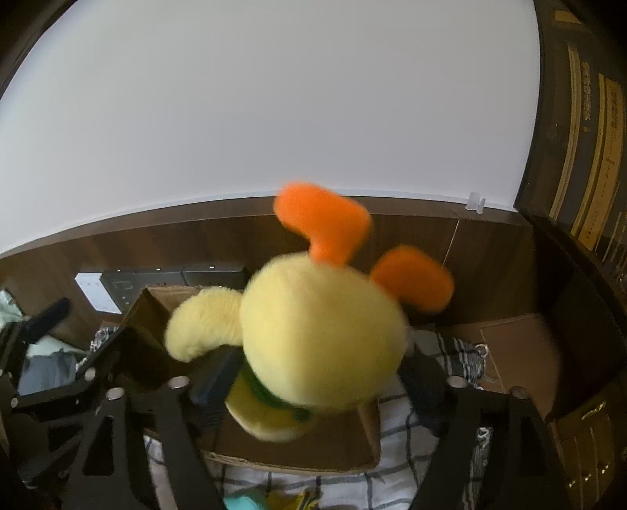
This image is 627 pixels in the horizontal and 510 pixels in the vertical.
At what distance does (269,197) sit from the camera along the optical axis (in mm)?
252

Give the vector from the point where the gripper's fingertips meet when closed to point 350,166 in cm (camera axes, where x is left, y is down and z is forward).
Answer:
(-3.5, -14.7, 11.3)

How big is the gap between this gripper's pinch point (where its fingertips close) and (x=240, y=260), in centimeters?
16.7

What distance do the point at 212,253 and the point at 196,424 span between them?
0.223 meters

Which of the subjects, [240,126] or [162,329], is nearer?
[240,126]

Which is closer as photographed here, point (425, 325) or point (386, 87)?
point (386, 87)

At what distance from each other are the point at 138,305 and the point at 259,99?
0.245 meters

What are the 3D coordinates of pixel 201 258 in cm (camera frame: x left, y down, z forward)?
(13.4, -1.3, 26.0)

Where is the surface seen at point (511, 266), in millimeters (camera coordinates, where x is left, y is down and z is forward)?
(-295, -5, 278)

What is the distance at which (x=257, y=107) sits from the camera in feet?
0.643

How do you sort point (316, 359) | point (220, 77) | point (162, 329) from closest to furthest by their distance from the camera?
1. point (316, 359)
2. point (220, 77)
3. point (162, 329)

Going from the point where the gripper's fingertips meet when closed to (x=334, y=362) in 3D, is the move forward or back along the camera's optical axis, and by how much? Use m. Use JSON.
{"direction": "back", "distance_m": 0.058}

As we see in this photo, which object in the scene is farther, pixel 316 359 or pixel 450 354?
pixel 450 354

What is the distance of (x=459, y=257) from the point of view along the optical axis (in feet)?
0.878

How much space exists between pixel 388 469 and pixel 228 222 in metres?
0.324

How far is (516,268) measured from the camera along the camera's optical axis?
0.281 m

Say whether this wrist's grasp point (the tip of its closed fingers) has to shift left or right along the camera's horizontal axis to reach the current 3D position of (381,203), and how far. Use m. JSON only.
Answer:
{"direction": "right", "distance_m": 0.068}

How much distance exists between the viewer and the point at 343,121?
0.688 feet

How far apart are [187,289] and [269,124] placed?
0.187 m

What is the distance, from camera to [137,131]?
190 millimetres

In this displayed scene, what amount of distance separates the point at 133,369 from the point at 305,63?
1.138 feet

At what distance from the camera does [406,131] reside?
0.214 m

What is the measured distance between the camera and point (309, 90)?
18.8 cm

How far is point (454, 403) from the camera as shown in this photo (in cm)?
6.1

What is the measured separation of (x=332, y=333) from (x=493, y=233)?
284 mm

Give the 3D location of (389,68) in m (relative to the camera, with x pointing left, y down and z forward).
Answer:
(-0.072, -0.199, 0.169)

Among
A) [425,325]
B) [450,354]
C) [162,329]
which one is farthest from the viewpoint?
[425,325]
